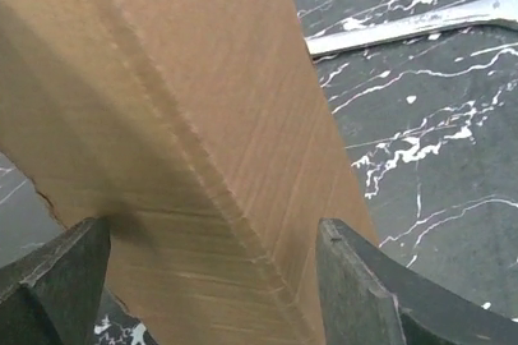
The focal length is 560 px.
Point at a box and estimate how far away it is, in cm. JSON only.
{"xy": [147, 101], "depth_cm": 10.7}
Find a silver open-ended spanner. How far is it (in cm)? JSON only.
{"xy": [504, 9], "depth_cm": 29.0}
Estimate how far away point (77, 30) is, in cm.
9.8
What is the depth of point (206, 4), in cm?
12.0
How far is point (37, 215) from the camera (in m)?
0.364
